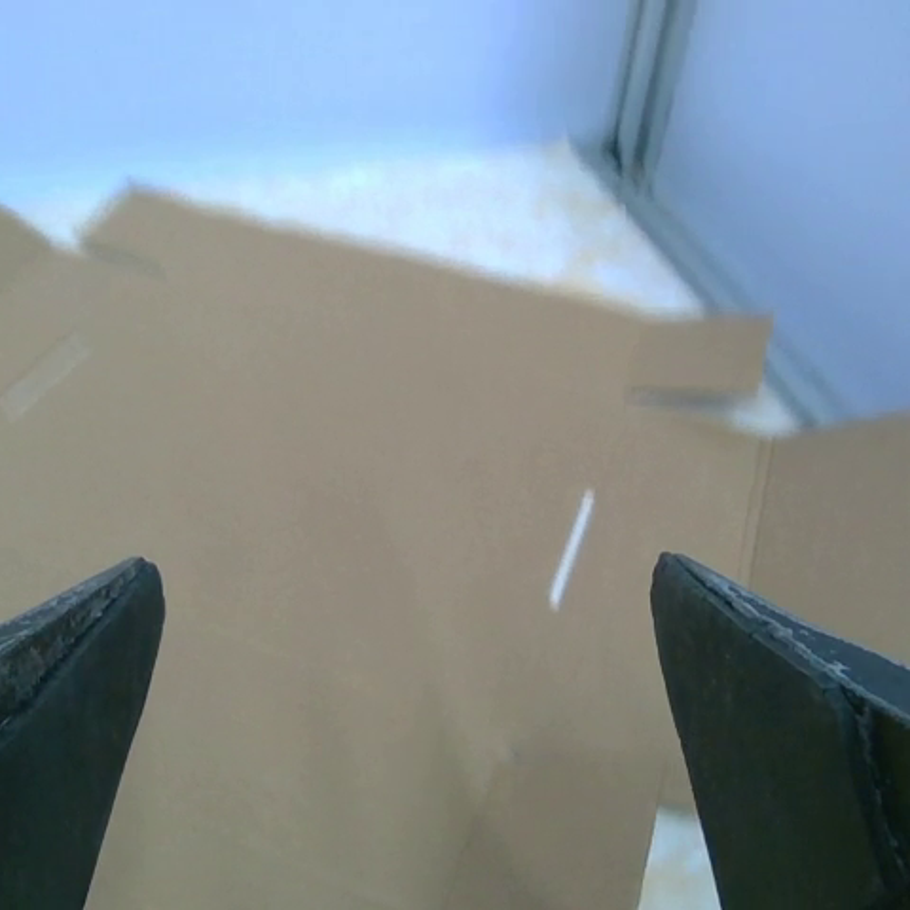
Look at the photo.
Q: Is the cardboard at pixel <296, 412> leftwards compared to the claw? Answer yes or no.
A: Yes.
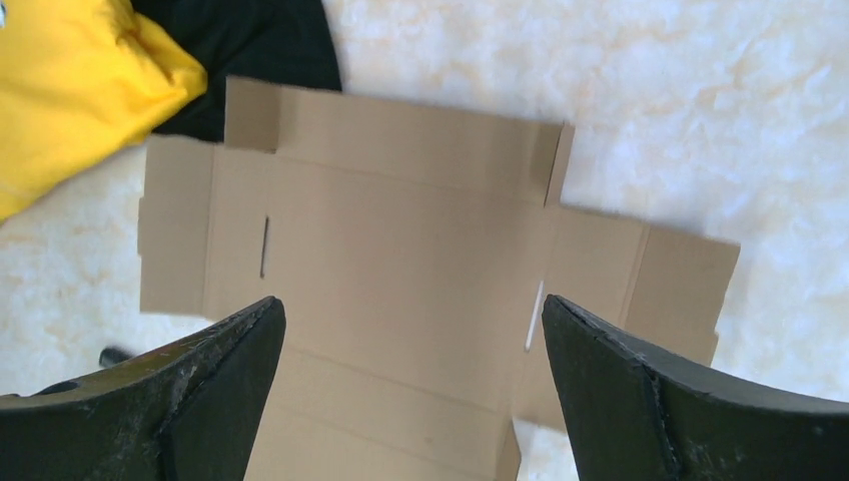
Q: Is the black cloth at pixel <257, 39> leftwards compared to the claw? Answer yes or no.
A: Yes.
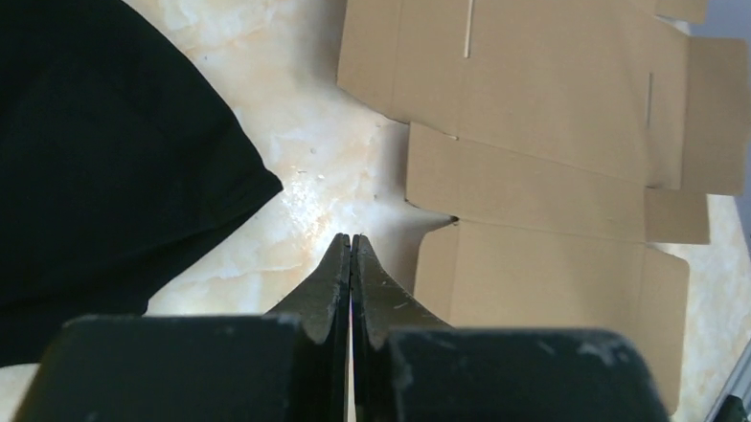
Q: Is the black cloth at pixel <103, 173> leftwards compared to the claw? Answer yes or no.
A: Yes.
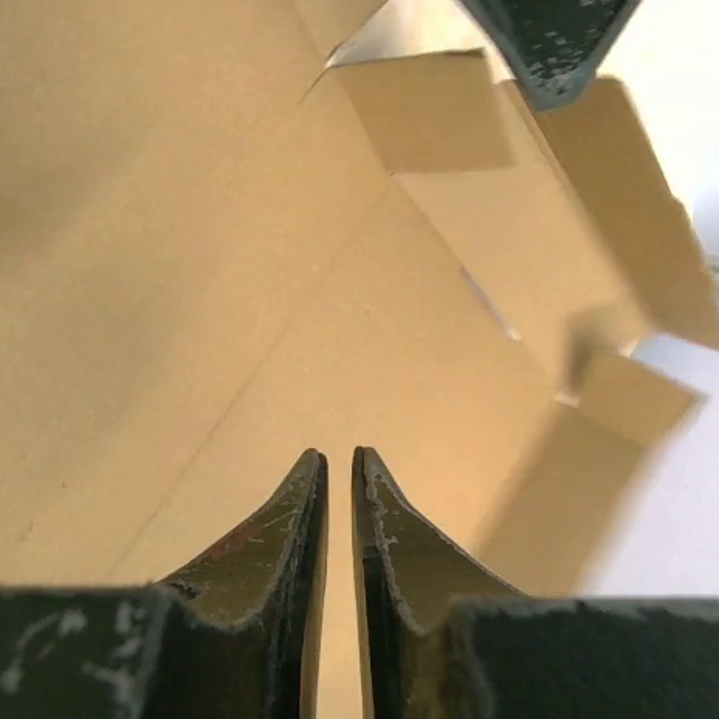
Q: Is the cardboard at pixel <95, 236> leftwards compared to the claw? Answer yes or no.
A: Yes.
